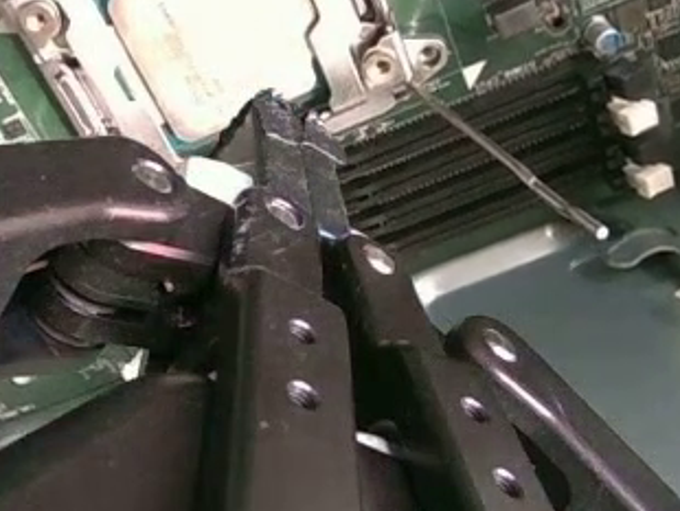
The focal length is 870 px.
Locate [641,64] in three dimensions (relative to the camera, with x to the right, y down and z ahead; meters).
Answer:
(0.072, -0.046, 0.219)

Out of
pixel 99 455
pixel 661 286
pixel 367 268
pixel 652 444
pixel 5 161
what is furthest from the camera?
pixel 661 286

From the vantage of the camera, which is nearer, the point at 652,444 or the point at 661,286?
the point at 652,444

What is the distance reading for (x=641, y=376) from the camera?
21.4cm

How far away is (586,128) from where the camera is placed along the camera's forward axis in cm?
23.7

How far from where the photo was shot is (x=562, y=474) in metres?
0.11

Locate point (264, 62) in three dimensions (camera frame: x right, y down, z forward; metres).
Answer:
(-0.018, -0.047, 0.208)

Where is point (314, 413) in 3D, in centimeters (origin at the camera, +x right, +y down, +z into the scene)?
(-0.3, 1.4, 8.2)

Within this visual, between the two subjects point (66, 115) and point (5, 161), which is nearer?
point (5, 161)

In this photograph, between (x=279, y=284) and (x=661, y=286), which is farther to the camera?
(x=661, y=286)

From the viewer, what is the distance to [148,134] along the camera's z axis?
0.21m

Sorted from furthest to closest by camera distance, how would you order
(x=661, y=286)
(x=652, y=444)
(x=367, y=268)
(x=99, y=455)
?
(x=661, y=286)
(x=652, y=444)
(x=367, y=268)
(x=99, y=455)

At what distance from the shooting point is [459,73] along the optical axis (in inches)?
8.91

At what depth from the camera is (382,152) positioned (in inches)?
9.15

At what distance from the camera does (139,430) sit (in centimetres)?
7.7

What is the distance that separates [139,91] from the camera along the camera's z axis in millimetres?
209

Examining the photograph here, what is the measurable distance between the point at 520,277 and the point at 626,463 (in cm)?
14.4

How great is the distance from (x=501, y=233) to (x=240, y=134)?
123 mm

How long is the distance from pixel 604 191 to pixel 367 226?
0.214ft

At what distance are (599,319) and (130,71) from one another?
0.13 meters

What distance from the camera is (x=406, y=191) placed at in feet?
0.80

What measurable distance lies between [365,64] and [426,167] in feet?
0.12

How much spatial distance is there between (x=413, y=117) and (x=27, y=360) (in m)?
0.15
